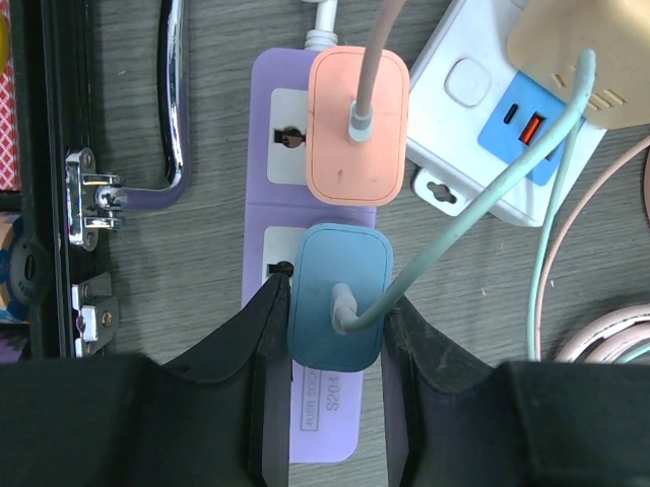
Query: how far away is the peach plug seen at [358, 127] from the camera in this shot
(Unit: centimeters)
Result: About 11.3 cm.
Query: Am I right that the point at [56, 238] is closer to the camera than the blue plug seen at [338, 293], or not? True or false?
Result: false
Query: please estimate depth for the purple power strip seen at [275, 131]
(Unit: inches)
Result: Roughly 6.1 in.
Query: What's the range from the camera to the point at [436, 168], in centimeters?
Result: Depth: 17.3 cm.
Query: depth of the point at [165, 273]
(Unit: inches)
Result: Its depth is about 7.6 in.
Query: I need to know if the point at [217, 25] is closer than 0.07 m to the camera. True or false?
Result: false
